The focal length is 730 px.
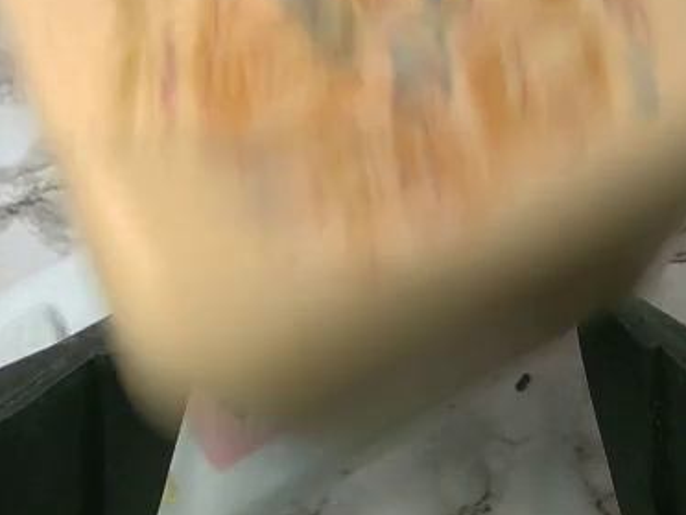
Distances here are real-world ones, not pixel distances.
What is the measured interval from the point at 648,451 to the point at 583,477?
81 mm

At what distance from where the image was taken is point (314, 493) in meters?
0.23

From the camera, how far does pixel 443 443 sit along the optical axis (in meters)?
0.21

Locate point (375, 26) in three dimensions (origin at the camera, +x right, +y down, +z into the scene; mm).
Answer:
(3, -25, 76)

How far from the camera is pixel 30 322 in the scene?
0.581 ft

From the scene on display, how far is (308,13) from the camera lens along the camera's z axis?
3.03 inches

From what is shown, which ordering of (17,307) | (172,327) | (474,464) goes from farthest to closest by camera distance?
(474,464), (17,307), (172,327)

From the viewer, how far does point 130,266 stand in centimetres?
7.4

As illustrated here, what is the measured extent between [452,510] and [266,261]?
15.0 cm

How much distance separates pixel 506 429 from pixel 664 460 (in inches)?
3.94

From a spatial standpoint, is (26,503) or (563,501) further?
(563,501)

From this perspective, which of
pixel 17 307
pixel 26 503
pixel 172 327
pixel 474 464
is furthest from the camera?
pixel 474 464

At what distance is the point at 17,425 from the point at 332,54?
57 millimetres

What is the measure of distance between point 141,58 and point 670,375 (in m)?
0.08

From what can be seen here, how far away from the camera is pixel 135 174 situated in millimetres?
76

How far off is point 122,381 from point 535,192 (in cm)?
7.6

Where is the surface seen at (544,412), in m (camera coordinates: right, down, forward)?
(0.055, 0.042, 0.195)

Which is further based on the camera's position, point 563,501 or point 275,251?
point 563,501

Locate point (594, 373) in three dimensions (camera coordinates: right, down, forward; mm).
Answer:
(50, 23, 141)

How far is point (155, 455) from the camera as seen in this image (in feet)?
0.44

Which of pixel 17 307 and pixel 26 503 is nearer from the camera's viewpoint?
pixel 26 503

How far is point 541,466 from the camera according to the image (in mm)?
191

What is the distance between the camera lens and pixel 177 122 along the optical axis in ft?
0.25
